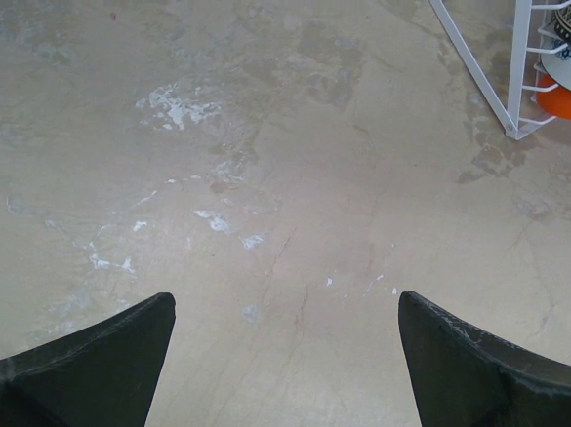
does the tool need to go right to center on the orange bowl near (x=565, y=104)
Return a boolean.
true
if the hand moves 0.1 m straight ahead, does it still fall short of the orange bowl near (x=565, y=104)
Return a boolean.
true
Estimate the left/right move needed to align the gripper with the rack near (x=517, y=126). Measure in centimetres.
right by 23.9 cm
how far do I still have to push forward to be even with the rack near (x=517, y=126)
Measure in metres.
~0.281 m
